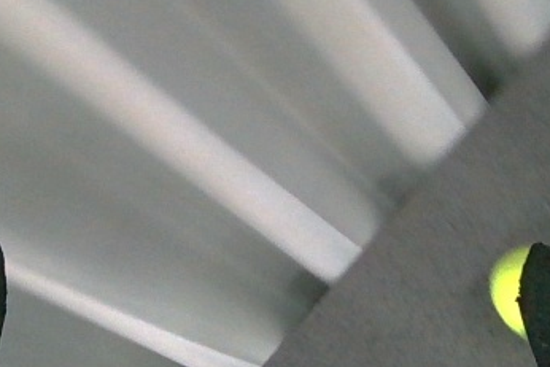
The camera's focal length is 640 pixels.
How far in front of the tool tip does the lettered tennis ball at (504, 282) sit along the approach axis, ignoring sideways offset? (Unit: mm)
About 267 mm
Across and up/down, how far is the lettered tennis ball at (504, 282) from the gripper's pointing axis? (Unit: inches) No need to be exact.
8 in right, 10 in down
